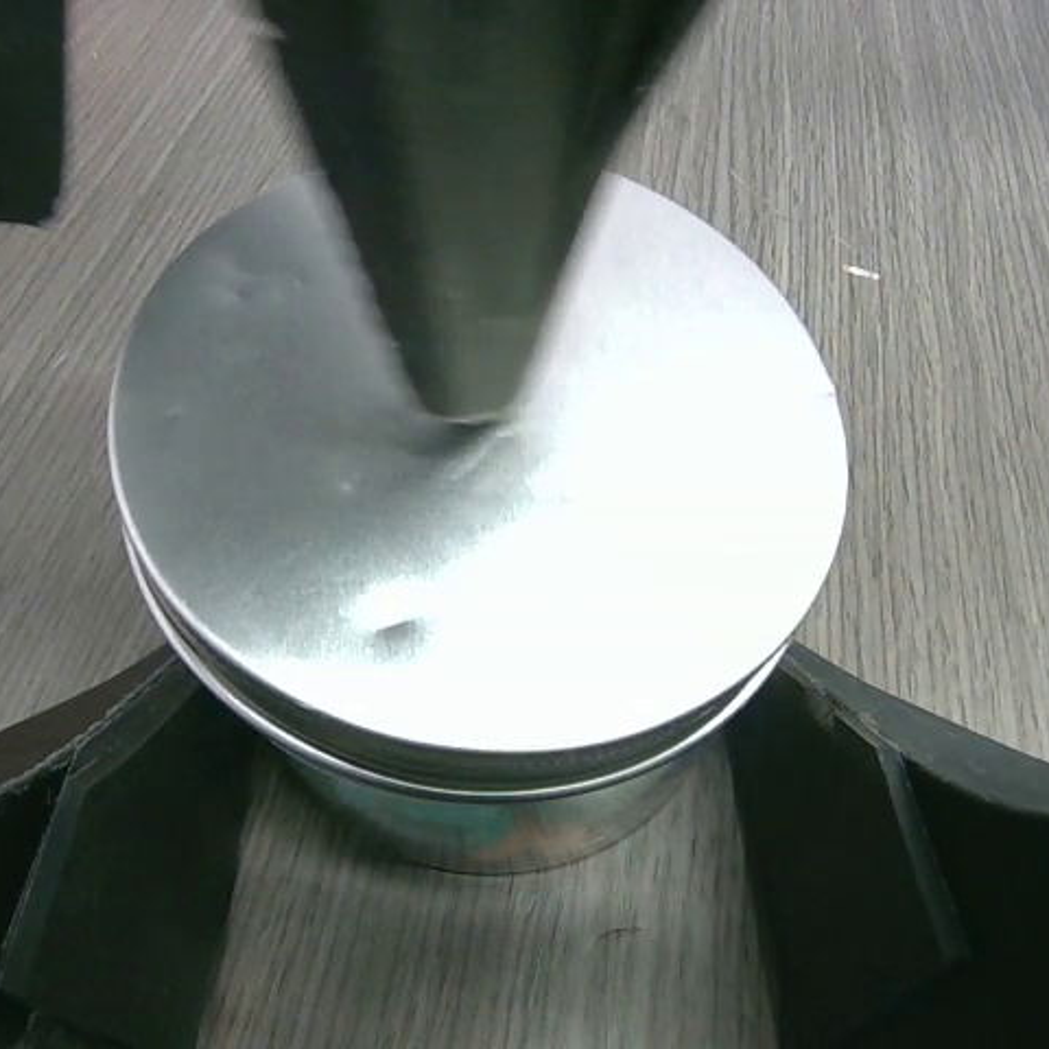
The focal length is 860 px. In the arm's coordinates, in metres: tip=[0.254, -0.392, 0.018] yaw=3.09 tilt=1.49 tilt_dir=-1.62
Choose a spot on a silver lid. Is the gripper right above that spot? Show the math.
Silver lid: pixel (529, 595)
Spot straight below the gripper: (498, 651)
Gap right in the picture: about 0.006 m
Gap up in the picture: about -0.029 m, ignoring height (the point only appears above the landing spot because of the viewpoint)
Picture right, in the arm's axes = (cos(yaw), sin(yaw)) = (cos(3.09), sin(3.09)) = (-0.999, 0.052)
Picture up, in the arm's axes = (-sin(yaw), cos(yaw)) = (-0.052, -0.999)
Move = gap right * picture right + gap up * picture up = 0.006 * (-0.999, 0.052) + (-0.029) * (-0.052, -0.999) = (-0.004, 0.029) m
New position = tip + move = (0.254, -0.392) + (-0.004, 0.029) = (0.250, -0.363) m
Length of the move = sqrt((-0.004)^2 + 0.029^2) = 0.029 m
Lined up (within 0.02 m)? 0.029 >= 0.02, so no
